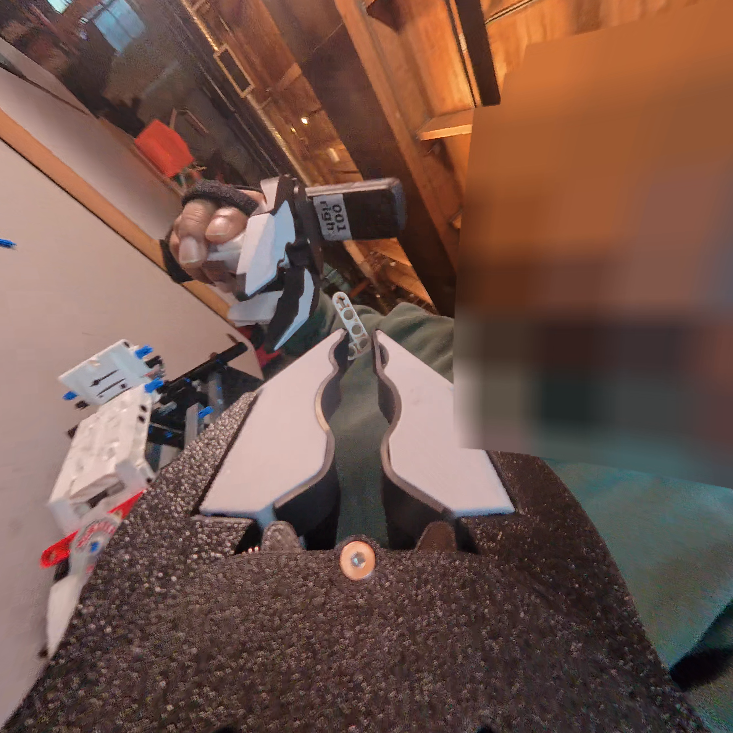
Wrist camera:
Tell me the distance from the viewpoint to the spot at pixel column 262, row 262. Maybe 0.172 m.
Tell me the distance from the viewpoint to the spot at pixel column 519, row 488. Maybe 0.068 m.
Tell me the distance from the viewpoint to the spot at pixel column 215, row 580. Maybe 0.049 m.
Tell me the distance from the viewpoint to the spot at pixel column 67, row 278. Maybe 0.324 m.
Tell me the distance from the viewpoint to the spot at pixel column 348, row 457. Maybe 0.334 m.
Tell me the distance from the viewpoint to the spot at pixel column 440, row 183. Maybe 4.091 m.
